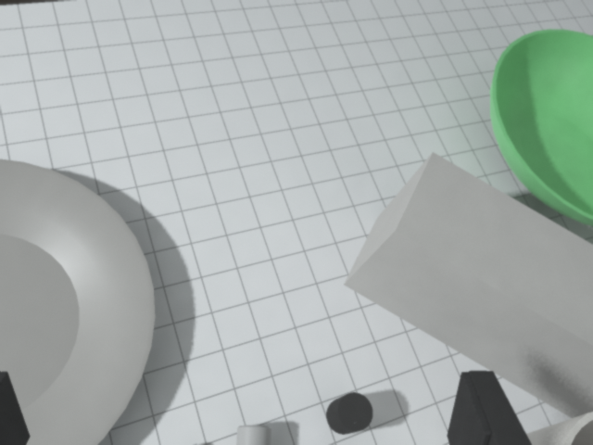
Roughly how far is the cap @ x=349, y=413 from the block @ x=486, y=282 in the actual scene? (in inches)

4.1 inches

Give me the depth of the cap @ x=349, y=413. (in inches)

12.0 inches

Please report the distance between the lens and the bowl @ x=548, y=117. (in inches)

18.4 inches

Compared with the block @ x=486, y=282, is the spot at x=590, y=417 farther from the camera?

no

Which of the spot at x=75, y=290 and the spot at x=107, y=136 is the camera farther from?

the spot at x=107, y=136

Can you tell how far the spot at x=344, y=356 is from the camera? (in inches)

13.5 inches

